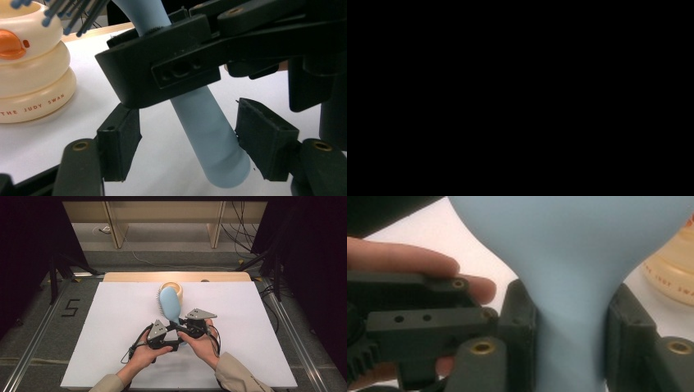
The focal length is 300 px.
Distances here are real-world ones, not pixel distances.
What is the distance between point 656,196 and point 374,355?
0.345ft

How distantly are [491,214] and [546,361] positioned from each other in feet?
0.140

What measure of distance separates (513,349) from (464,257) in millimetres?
272

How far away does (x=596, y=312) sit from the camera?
81 millimetres

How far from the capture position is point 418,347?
0.114 meters

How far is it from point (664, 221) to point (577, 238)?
0.88 inches

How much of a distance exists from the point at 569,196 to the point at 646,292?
8.06 inches

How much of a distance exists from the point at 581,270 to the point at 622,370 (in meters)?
0.028

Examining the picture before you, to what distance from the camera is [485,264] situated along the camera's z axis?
0.318m

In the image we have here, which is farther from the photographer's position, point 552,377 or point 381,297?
point 381,297

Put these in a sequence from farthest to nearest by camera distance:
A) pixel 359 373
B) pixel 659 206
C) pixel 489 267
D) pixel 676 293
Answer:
pixel 489 267, pixel 676 293, pixel 359 373, pixel 659 206

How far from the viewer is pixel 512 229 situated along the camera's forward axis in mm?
75

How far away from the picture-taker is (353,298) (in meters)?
0.118

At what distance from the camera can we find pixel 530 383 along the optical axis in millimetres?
76

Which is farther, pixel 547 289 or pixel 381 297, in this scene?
pixel 381 297

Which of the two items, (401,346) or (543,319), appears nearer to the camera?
(543,319)

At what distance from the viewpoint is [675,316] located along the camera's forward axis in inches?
8.79

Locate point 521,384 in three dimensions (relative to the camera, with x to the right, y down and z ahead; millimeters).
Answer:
(1, 23, 75)

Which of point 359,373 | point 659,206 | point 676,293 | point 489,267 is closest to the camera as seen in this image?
point 659,206

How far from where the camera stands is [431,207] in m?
0.440

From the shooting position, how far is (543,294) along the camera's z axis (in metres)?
0.081

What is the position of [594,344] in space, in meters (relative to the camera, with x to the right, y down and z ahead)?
(0.021, 0.014, 0.082)

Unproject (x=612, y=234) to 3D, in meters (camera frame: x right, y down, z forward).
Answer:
(0.023, -0.015, 0.071)
